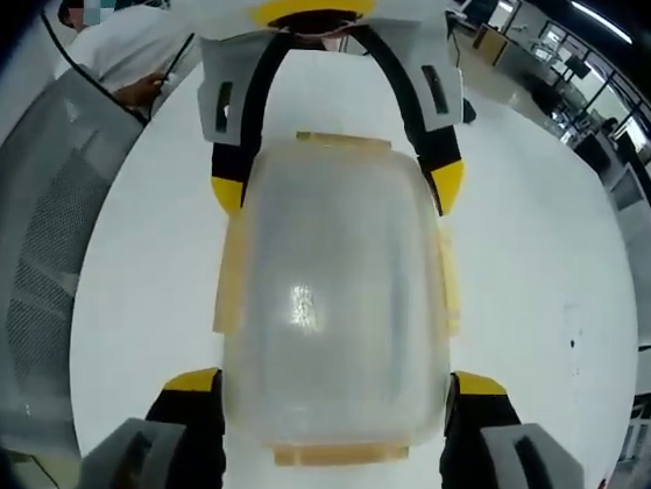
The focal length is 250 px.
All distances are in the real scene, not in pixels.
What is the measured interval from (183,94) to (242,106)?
0.957 ft

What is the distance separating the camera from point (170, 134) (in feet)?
0.779

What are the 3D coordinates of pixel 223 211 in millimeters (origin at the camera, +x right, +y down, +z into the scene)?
(-89, -30, 200)

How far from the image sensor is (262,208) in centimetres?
17.3

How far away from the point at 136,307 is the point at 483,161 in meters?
0.424

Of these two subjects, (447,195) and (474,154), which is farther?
(474,154)

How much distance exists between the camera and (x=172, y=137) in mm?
235

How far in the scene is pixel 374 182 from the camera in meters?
0.186

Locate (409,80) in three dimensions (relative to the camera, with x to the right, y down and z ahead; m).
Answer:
(0.036, -0.073, 0.086)

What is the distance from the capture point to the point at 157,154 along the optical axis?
8.80 inches

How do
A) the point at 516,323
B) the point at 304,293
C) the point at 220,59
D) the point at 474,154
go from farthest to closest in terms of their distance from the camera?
1. the point at 474,154
2. the point at 516,323
3. the point at 304,293
4. the point at 220,59

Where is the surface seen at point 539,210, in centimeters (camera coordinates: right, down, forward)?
(30.9, -5.5, 25.2)

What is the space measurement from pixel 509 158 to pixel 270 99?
0.359 metres

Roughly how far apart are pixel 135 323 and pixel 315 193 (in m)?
0.184

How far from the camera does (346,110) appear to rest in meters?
0.273

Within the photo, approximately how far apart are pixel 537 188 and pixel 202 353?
0.474 m

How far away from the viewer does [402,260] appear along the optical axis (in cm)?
16.7

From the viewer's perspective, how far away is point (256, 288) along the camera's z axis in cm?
15.5

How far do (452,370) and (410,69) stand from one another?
20.7 cm

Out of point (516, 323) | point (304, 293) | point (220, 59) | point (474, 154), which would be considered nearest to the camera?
point (220, 59)

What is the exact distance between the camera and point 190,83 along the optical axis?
29.1 cm

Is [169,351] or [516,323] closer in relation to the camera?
[169,351]
